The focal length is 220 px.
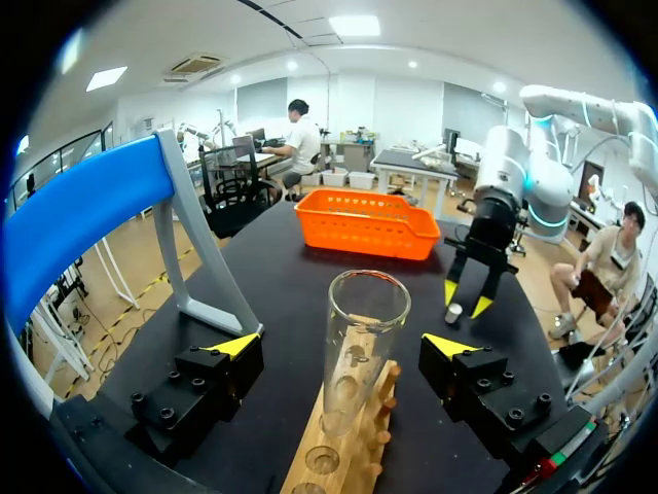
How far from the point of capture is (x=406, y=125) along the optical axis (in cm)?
409.4

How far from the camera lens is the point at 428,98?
3.630 meters

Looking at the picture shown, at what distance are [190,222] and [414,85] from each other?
211.94 inches

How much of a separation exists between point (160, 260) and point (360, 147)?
3328mm

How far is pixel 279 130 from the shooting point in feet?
15.810

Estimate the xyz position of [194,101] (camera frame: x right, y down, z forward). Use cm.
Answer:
(-342.0, -369.0, 330.4)

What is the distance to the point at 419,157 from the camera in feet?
6.144

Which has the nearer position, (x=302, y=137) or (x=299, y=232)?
(x=299, y=232)

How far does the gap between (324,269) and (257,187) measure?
54.31 inches

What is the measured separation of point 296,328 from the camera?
0.289m

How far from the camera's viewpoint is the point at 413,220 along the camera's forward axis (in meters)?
0.508

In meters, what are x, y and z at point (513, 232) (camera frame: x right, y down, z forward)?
(0.234, -0.034, 0.223)

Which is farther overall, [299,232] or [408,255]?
[299,232]

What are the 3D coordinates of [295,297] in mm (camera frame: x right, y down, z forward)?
(-69, 65, 339)

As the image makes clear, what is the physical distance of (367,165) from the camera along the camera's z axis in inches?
142.15

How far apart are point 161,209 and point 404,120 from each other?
517.9 cm

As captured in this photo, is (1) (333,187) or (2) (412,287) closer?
(2) (412,287)

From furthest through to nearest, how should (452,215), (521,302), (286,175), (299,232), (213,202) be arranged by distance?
(452,215)
(286,175)
(213,202)
(299,232)
(521,302)

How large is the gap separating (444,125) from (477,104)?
1.108 m

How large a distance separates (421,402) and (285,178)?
2.088 m

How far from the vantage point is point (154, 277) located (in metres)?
1.476

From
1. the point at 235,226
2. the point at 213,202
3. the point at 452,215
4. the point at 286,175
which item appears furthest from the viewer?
the point at 452,215

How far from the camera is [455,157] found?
12.341 feet
